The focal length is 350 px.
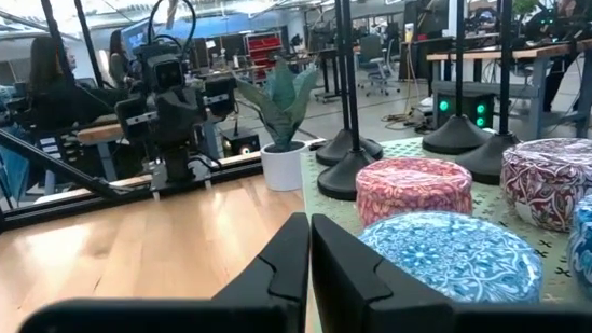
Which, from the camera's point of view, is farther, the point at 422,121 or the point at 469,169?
the point at 422,121

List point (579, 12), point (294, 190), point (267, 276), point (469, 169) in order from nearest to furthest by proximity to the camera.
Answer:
point (267, 276) → point (469, 169) → point (294, 190) → point (579, 12)

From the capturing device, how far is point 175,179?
2.396ft

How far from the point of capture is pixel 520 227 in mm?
202

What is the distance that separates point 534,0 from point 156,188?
362.0cm

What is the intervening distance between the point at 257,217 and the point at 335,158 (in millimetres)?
267

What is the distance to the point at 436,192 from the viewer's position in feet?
0.571

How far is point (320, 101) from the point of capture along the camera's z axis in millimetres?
6217

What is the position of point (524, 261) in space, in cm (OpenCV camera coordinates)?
(7.2, 3.0, 11.3)

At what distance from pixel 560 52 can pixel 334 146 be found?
3.285m

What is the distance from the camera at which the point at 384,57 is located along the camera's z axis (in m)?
5.387

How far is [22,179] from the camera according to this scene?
194.9 centimetres

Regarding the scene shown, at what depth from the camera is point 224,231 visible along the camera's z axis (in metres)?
0.539

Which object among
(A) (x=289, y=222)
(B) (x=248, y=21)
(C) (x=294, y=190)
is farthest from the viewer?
(B) (x=248, y=21)

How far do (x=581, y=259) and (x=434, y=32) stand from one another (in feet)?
13.149

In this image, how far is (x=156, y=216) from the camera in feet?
2.053

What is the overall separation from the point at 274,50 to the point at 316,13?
2.894ft

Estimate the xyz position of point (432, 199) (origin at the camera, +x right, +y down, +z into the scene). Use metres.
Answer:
(0.066, 0.016, 0.173)

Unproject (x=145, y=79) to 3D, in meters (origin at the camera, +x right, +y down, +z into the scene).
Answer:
(-0.256, -0.148, 0.582)

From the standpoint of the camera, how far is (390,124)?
173.12 inches

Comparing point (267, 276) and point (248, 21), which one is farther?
point (248, 21)

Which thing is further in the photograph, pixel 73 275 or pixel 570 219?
pixel 73 275

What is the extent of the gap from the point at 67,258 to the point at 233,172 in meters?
0.349
